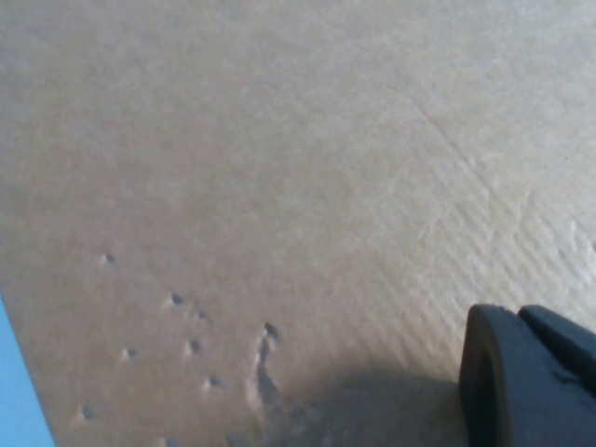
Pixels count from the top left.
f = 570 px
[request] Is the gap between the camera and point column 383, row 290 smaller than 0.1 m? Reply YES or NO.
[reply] NO.
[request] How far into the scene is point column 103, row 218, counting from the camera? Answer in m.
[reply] 0.13
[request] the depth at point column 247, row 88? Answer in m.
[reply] 0.16
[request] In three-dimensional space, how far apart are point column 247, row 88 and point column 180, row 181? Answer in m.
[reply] 0.04
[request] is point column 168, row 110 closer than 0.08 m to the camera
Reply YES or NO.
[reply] NO.
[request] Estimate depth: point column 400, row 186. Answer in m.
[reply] 0.15
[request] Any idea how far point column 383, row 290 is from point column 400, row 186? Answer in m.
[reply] 0.03
